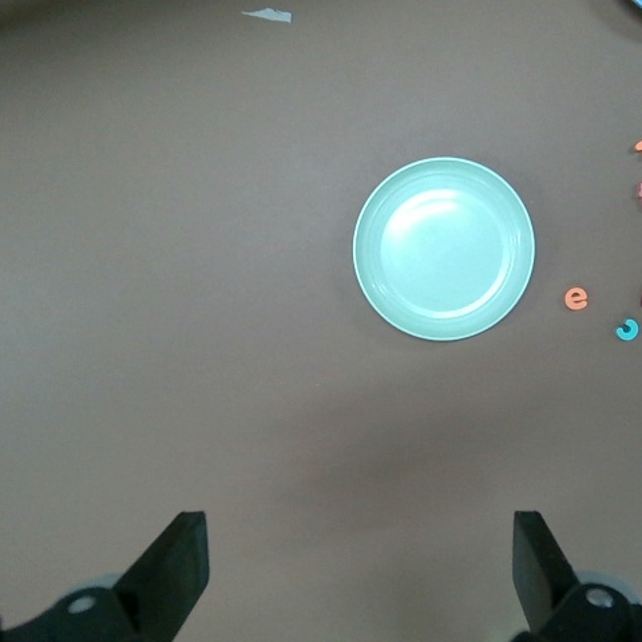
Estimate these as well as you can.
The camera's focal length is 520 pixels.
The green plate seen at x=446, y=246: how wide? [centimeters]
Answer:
Roughly 19.7 centimeters
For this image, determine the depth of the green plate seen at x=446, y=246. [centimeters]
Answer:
Roughly 58.1 centimeters
